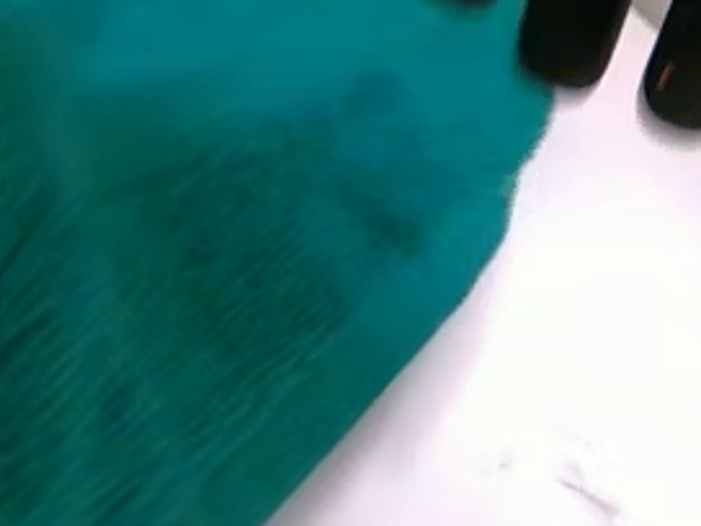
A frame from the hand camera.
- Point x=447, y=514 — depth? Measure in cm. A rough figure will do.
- 22 centimeters.
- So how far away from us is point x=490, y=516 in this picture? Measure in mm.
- I'd say 225 millimeters.
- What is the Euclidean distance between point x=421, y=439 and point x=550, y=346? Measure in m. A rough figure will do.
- Approximately 0.07 meters.
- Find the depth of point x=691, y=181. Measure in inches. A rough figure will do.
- The camera is 17 inches from point x=691, y=181.
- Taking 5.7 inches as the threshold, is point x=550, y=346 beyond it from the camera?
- Yes
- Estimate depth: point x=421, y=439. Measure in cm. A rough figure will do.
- Roughly 23 centimeters from the viewpoint.
